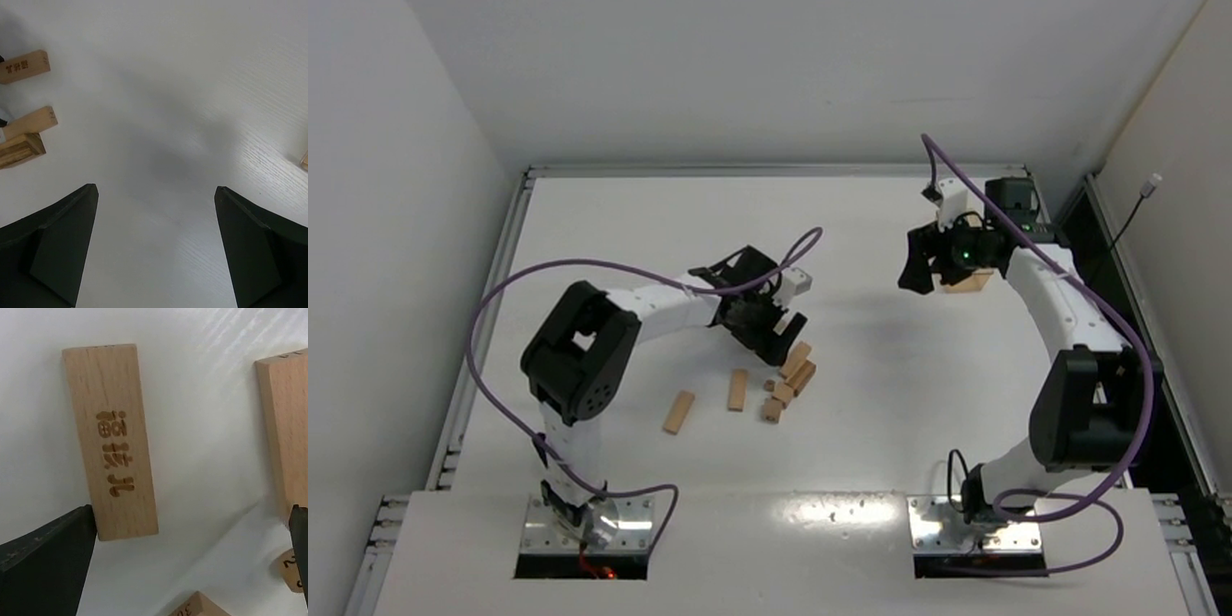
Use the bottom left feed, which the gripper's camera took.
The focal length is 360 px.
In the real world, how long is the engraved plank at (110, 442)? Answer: I make the engraved plank at (110, 442) about 72 millimeters.
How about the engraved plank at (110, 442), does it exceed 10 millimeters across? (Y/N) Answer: Y
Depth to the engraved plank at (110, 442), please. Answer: Its depth is about 128 millimeters.
